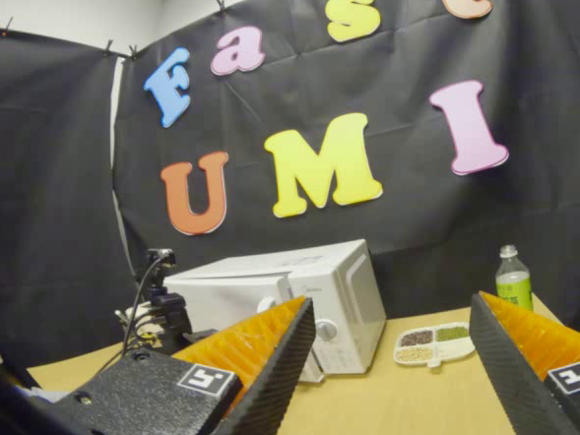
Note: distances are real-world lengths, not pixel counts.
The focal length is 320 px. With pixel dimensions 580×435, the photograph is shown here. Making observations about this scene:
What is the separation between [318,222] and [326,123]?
33.7cm

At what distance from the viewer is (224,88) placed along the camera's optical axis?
1024 mm

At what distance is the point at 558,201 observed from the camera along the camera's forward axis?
599mm

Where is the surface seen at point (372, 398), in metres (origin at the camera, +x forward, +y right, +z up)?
(0.425, 0.104, -0.337)

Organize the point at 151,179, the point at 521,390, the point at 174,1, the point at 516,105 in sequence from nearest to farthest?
the point at 521,390 → the point at 516,105 → the point at 151,179 → the point at 174,1

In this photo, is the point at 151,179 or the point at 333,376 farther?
the point at 151,179

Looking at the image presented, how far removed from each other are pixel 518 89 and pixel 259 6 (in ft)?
3.282

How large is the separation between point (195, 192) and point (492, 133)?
0.961 metres

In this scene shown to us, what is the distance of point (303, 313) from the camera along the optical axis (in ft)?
0.479

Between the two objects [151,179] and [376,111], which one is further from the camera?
[151,179]

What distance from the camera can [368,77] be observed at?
84.4 centimetres

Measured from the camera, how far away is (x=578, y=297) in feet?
1.883

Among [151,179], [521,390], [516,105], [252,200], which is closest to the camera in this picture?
[521,390]

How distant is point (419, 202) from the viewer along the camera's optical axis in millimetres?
772

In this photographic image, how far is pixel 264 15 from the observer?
3.172 feet

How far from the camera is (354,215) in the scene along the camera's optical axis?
863 millimetres

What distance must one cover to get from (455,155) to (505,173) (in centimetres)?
14.8

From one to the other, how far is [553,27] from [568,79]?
219 millimetres

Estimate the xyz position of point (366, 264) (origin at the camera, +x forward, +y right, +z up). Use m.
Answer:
(0.690, 0.168, -0.122)

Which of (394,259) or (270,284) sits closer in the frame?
(270,284)

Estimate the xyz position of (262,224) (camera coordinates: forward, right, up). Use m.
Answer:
(0.997, -0.088, -0.028)

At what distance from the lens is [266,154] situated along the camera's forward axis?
3.256ft

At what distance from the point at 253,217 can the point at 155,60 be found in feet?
2.970
